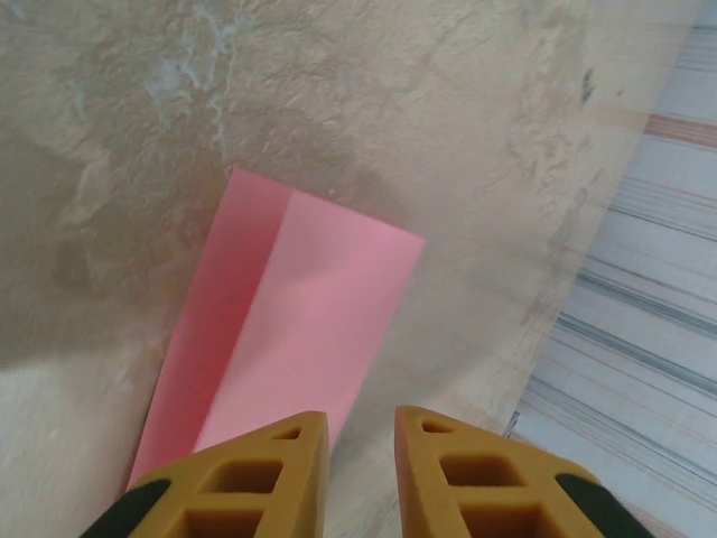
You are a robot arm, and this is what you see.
Prompt: I need the distance from the fingertips to the paper @ (303, 325). Measure in centimetres. No need to be exact. Answer in a sentence.
Response: The Euclidean distance from the gripper fingertips to the paper @ (303, 325) is 3cm.

